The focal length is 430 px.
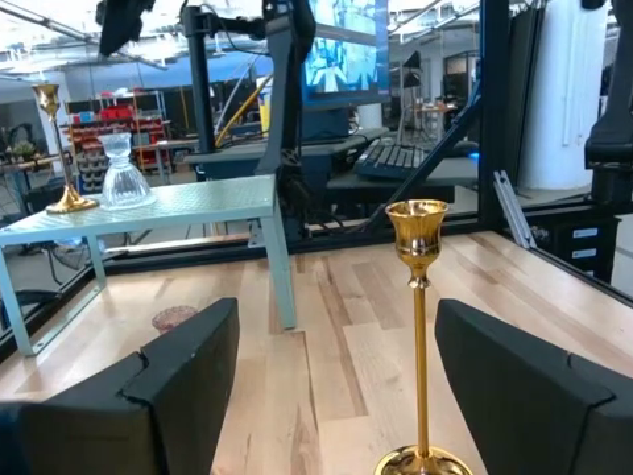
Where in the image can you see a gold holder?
[418, 329]

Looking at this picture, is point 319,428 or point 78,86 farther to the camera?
point 78,86

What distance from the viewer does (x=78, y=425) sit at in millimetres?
42

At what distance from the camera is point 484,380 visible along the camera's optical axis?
8.5cm

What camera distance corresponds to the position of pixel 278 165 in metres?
0.729

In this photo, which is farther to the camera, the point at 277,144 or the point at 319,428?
the point at 277,144

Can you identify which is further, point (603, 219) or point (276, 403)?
point (603, 219)

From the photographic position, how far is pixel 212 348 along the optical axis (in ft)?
0.268

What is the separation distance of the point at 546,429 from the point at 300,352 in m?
0.441

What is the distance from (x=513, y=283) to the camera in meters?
0.589

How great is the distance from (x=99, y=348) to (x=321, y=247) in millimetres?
431

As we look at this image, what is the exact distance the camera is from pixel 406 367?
45.0 centimetres

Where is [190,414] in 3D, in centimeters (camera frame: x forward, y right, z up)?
(7.1, -2.1, -3.0)

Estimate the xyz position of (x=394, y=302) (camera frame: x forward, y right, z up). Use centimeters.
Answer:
(58.2, 10.5, -8.8)

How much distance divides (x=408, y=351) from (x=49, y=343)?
462 millimetres

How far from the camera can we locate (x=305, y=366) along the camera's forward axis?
1.530 feet

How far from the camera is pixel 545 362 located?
7.2 cm

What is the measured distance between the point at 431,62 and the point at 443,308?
3.980 m
